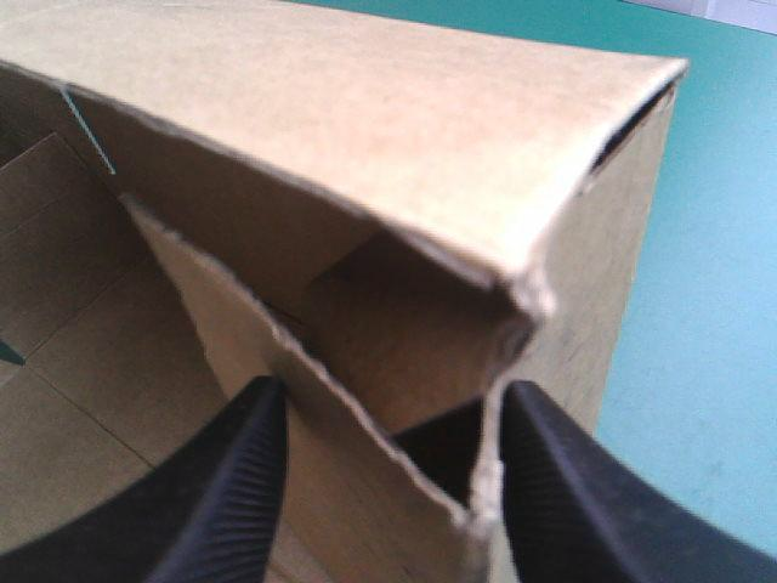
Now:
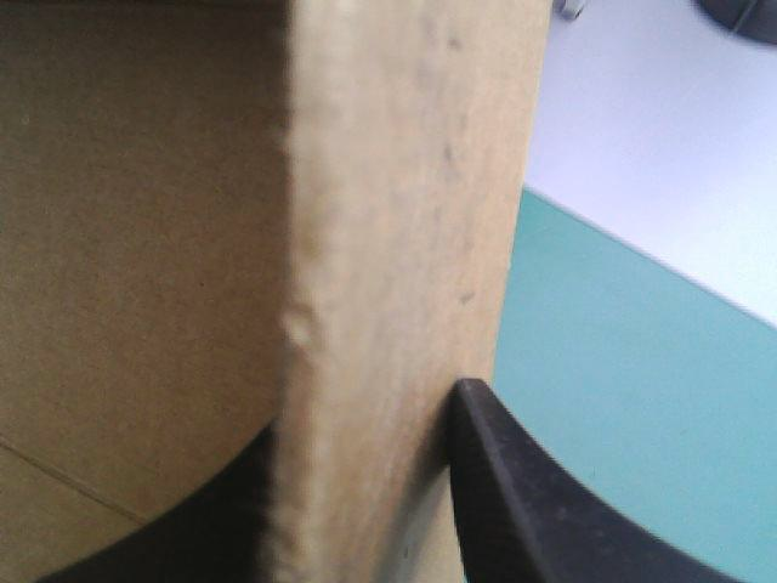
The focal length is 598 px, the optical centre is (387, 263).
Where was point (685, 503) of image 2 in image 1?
out of view
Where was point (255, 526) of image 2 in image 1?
on the gripper
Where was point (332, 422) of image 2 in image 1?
moved
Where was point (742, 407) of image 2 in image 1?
out of view
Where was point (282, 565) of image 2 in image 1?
on the gripper
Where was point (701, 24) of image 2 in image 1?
out of view
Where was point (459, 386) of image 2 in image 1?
on the gripper
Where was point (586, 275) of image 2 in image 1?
out of view
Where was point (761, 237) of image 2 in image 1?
out of view
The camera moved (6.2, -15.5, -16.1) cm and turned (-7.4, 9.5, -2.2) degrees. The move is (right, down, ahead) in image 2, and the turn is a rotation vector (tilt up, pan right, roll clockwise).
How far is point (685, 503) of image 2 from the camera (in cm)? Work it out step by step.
Match in image 1: out of view, so can't triangulate
Depth ≈ 47.4 cm
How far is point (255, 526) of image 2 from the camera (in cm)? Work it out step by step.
Match in image 1: it moves with the camera, so can't triangulate
Depth ≈ 7.0 cm
